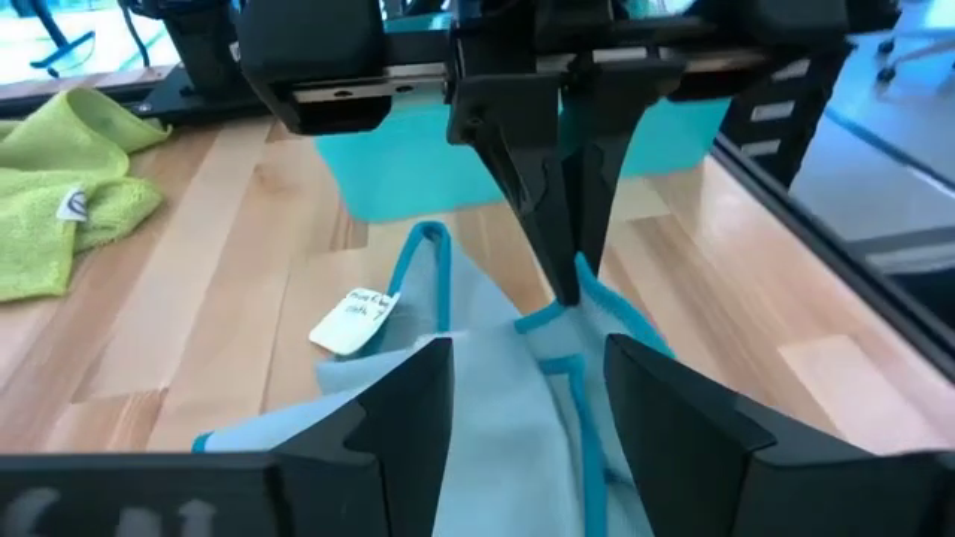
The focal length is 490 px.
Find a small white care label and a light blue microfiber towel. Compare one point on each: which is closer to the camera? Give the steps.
Small white care label: at (349, 325), depth ≈ 23.1 cm
Light blue microfiber towel: at (539, 479), depth ≈ 15.2 cm
Depths: 15.2 < 23.1
Closer: light blue microfiber towel
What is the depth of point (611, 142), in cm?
15.6
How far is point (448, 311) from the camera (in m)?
0.228
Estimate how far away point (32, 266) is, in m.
0.267
